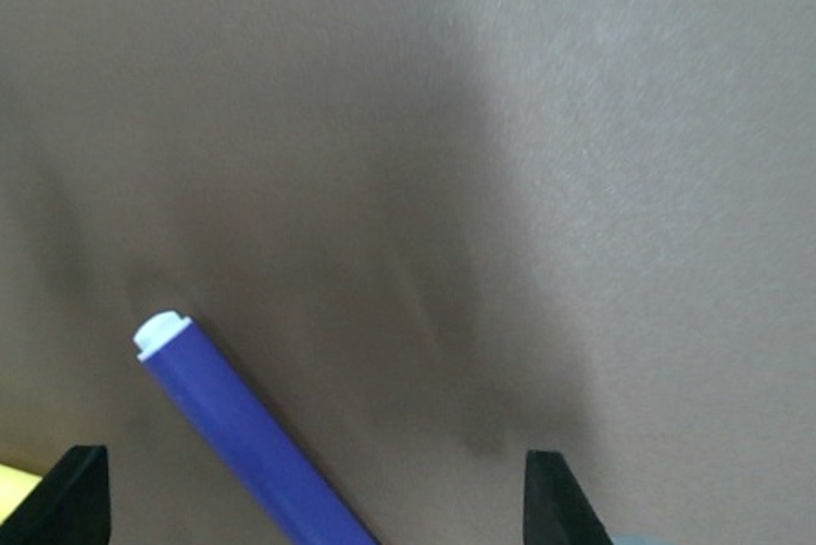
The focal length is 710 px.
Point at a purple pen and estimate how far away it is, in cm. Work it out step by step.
Position in the image: (180, 355)
Edge pixels: (261, 502), (309, 463)
Size in the image = √((309 − 261)² + (502 − 463)²) = 62 px
Physical size ≈ 1.5 cm
Distance = focal length × physical size ÷ size in the image = 710 × 1.5 ÷ 62 = 17.2 cm
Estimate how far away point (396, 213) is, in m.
0.167
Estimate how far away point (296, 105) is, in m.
0.166
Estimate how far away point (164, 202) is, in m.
0.172
